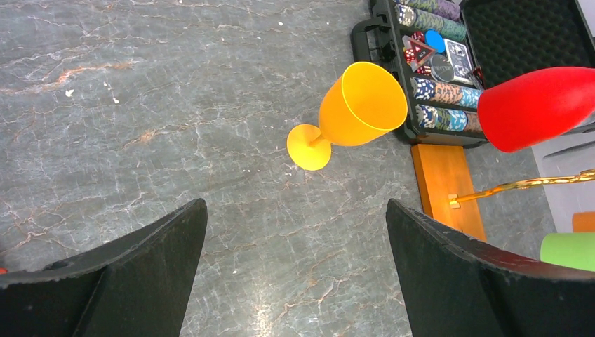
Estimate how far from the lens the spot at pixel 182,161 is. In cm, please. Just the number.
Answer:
38.3
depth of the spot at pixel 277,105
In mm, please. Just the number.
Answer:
463
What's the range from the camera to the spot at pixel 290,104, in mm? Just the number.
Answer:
474
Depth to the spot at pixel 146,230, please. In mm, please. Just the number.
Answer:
102
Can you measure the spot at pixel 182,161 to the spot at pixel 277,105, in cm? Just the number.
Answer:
16.4
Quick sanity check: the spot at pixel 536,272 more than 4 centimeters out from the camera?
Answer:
Yes
